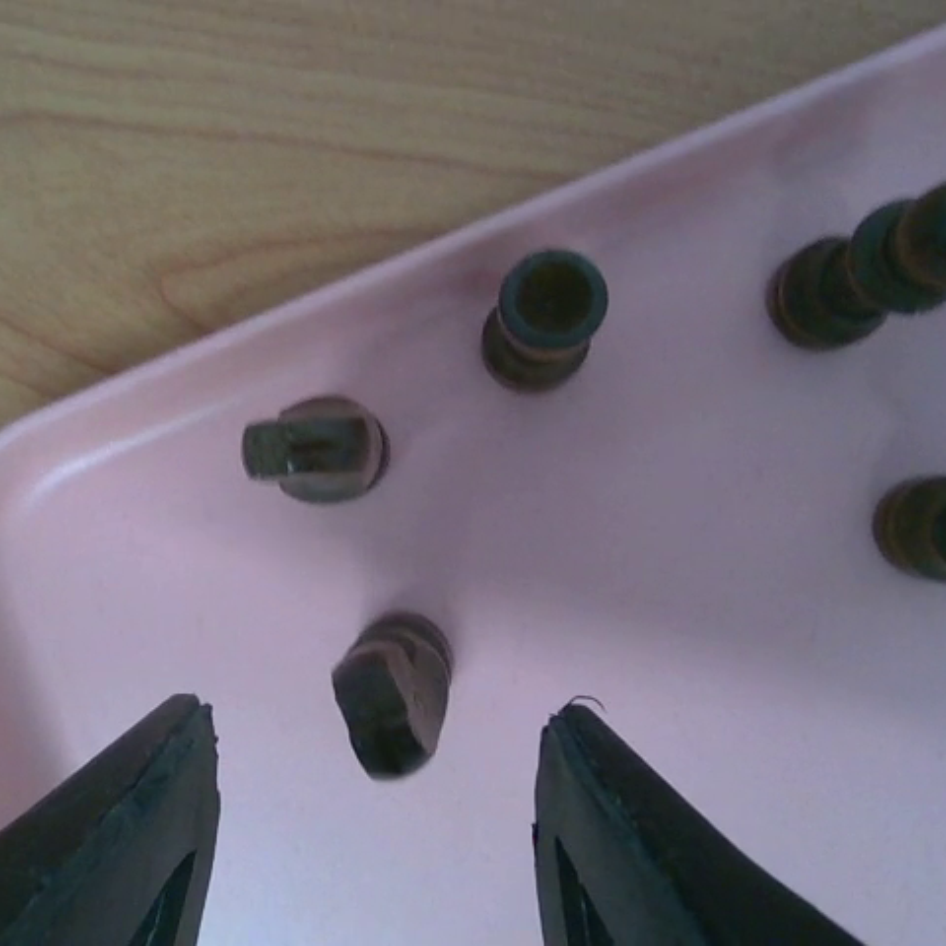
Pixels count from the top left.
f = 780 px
In the gripper's frame of reference, is the dark pawn at [915, 251] up or down from the jaws' axis, and how much, in cm? Format: JSON Use signs: + is up.
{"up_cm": 5.6}
Should the jaws be shifted right to match up with the dark pawn at [915, 251]? Format: JSON
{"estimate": true}
In the image from the wrist camera, what shift lines the gripper up on the pink tray at [700, 582], in cm? Format: JSON Use signs: + is left and up.
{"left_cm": -5.1, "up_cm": 0.2}
What's the forward offset of the pink tray at [700, 582] from the fingertips along the tool axis, in cm? Format: JSON
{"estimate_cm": 3.4}
